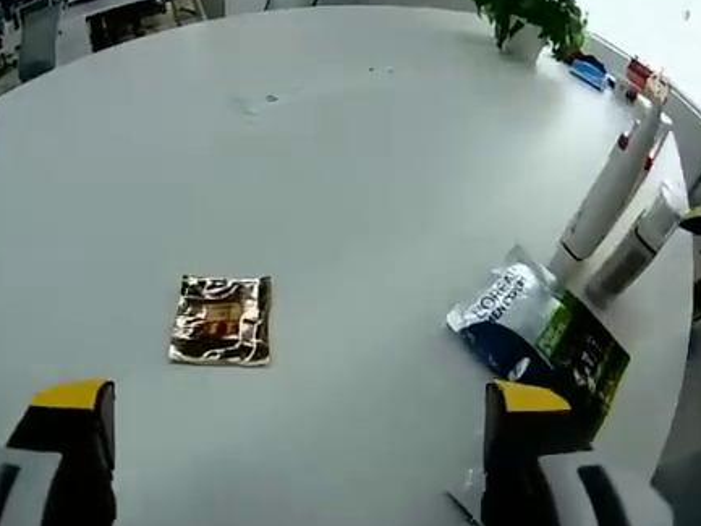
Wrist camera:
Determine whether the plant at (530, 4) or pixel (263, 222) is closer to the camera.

Pixel (263, 222) is the nearer one.

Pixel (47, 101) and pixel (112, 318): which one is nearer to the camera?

That's pixel (112, 318).

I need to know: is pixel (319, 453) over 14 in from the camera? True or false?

false

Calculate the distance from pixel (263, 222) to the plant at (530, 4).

Roughly 36.0 in.

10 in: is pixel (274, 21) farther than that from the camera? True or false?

true

